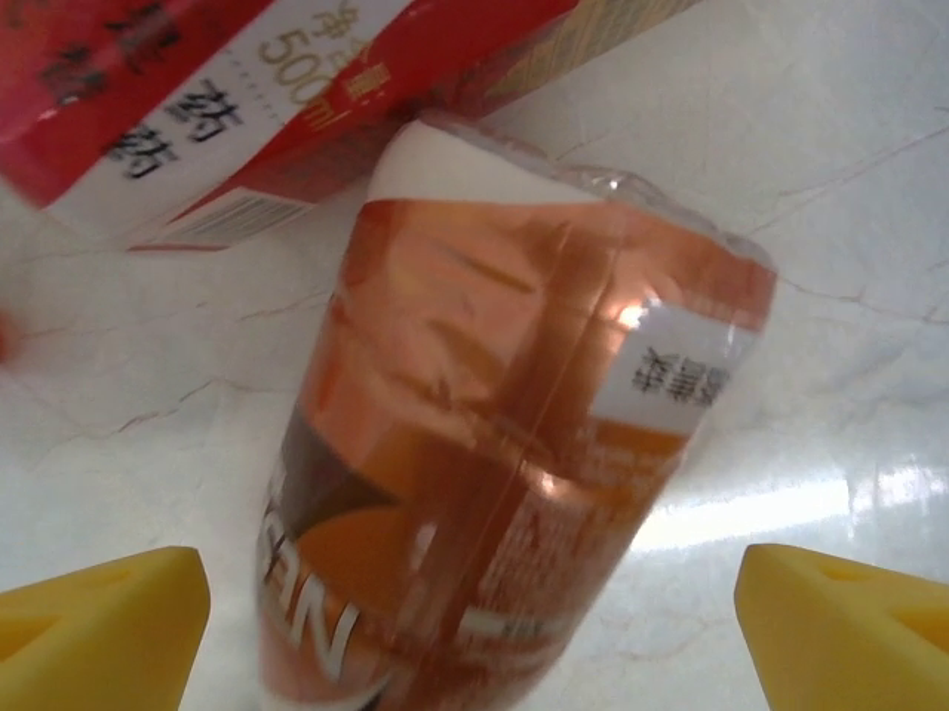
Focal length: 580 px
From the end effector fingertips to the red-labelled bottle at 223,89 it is seventy-six millimetres.
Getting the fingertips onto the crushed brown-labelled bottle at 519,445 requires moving five millimetres to the right, thirty-six millimetres up and fifteen millimetres back.
